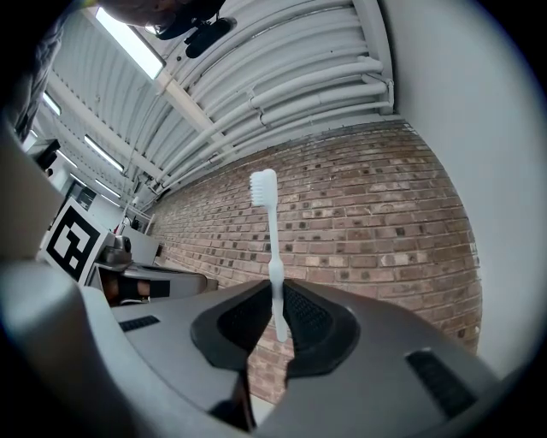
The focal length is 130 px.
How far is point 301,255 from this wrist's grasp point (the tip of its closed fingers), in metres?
0.495

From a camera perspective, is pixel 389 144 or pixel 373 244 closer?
pixel 373 244

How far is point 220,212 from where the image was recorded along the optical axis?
1.010m

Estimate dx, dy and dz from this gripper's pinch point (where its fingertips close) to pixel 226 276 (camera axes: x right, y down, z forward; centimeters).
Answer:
(-29.8, 29.4, 59.2)

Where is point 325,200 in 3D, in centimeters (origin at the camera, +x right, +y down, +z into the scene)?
(24.7, -9.1, 64.6)

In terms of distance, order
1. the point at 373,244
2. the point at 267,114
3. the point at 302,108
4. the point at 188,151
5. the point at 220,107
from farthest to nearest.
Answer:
the point at 188,151 → the point at 220,107 → the point at 267,114 → the point at 302,108 → the point at 373,244

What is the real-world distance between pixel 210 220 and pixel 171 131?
1586 mm

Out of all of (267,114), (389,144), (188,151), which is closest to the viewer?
(389,144)

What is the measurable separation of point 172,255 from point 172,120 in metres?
1.697

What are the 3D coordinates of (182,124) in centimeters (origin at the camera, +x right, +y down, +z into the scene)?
(-123.7, -121.8, 123.8)

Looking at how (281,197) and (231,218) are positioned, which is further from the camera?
(231,218)

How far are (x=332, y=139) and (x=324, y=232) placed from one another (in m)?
0.724

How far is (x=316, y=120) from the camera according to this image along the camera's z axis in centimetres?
85.4

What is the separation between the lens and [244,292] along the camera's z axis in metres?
0.081

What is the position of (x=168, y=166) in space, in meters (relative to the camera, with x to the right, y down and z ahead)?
(-1.533, -0.729, 1.437)

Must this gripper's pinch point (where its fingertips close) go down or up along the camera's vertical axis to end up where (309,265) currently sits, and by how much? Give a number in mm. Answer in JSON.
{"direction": "down", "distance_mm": 154}

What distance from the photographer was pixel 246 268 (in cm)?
66.7

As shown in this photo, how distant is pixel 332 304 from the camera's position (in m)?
0.063

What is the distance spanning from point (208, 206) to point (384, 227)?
1.324 meters

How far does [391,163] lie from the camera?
1.814 feet

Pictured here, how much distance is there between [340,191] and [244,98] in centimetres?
129.8

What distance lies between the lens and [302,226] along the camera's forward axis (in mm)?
636

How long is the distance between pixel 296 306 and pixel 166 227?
2155mm

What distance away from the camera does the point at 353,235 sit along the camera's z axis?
0.509 meters

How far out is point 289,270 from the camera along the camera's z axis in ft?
1.850

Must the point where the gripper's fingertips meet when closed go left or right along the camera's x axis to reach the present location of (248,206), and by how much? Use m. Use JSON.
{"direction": "left", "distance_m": 0.197}

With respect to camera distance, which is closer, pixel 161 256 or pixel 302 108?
pixel 302 108
